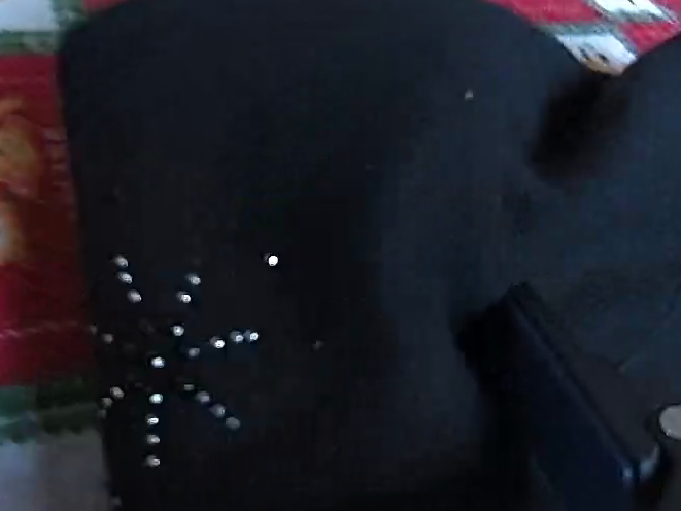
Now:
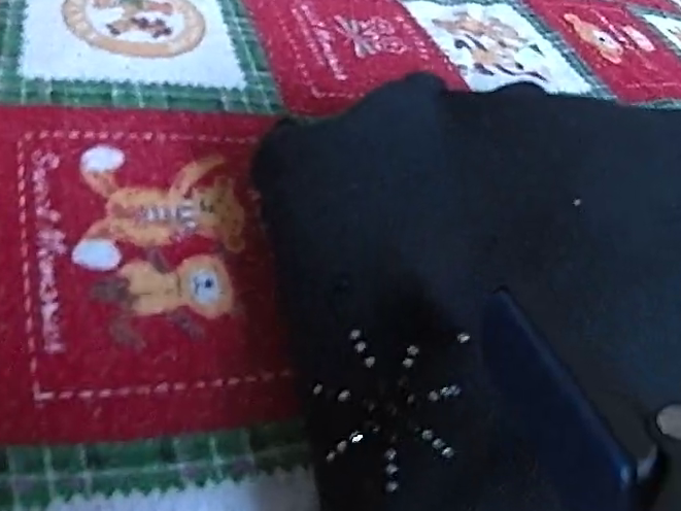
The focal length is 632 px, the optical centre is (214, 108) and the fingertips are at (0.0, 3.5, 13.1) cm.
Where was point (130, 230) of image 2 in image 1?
out of view
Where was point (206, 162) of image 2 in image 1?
[0, 104]
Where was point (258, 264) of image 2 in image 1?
[50, 208]
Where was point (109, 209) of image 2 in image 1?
out of view
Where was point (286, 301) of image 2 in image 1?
[82, 247]
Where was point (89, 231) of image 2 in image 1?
out of view
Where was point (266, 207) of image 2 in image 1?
[61, 148]
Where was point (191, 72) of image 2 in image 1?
out of view
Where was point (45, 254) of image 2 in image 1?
out of view
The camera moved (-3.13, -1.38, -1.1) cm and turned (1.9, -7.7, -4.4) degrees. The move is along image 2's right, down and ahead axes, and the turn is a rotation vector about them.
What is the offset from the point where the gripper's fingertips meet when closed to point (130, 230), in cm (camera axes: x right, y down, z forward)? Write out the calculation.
Match in image 1: out of view, so can't triangulate
Depth by eye ≈ 15.1 cm
Right of the camera = (x − centre x) × depth / focal length = (130 − 214) × 15.1 / 632 = -2.0 cm
Down from the camera = (y − centre y) × depth / focal length = (230 − 108) × 15.1 / 632 = 2.9 cm
Offset = (right, down, depth) − fingertips = (-2.0, 2.9, 15.1) − (0.0, 3.5, 13.1) = (-2.0, -0.6, 2.0) cm
Would closing now pinch that exact spot? no
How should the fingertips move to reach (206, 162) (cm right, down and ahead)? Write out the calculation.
Match in image 1: (0, 104)
Lens distortion: small
With the camera's turn undone = (0, 104) rotated by (-1.9, 7.7, 4.4) degrees = (91, 112)
Parallax in x = 91 − 206 = -115 px
Pixels from centre = 91 − 214 = -123 px
Depth = (focal length × move right − pixels from centre × move ahead) / parallax = (632 × (-3.13) − (-123) × (-1.1)) / (-115) = (-1978.16 − 135.3) / (-115) = -2113.46 / (-115) = 18.4 cm
Right of the camera = (x − centre x) × depth / focal length = (206 − 214) × 18.4 / 632 = -0.2 cm
Down from the camera = (y − centre y) × depth / focal length = (162 − 108) × 18.4 / 632 = 1.6 cm
Offset = (right, down, depth) − fingertips = (-0.2, 1.6, 18.4) − (0.0, 3.5, 13.1) = (-0.2, -1.9, 5.3) cm
Would closing now pinch that exact spot? no
